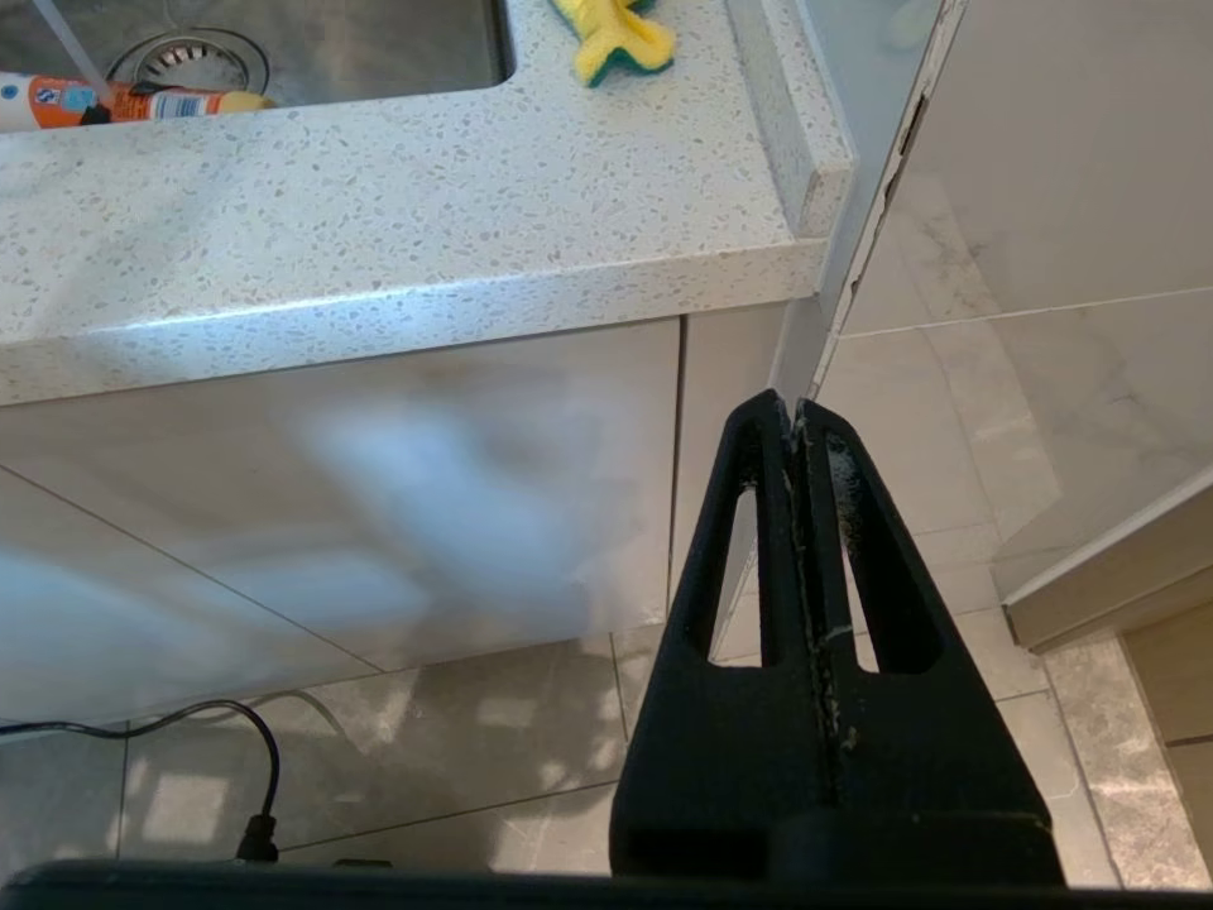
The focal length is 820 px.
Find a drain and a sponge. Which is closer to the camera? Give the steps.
Drain: pixel (200, 58), depth ~ 65.6 cm
Sponge: pixel (622, 39), depth ~ 34.6 cm
Compare the depths: 34.6 < 65.6
Answer: sponge
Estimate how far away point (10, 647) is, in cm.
65.1
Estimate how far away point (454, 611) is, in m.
0.812
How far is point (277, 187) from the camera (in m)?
0.328
